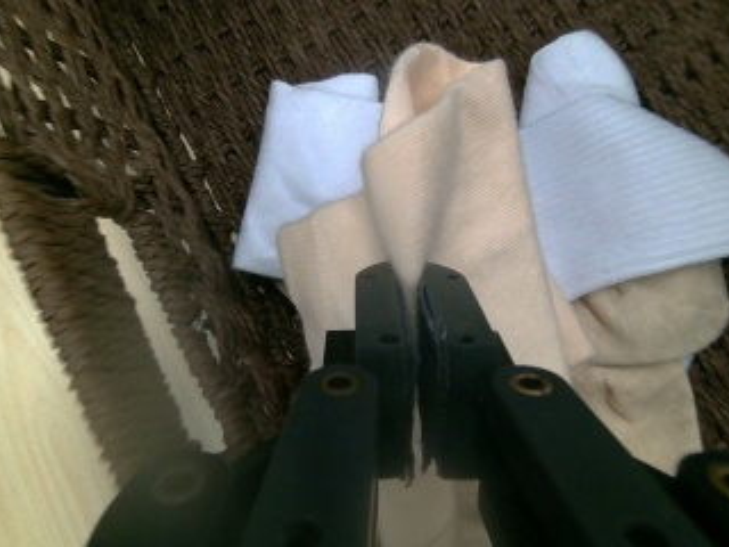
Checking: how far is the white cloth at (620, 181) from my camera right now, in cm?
16.8
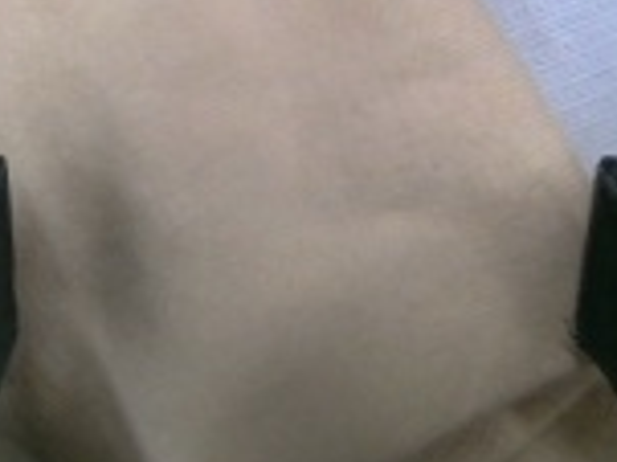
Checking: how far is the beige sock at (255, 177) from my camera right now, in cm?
10.3
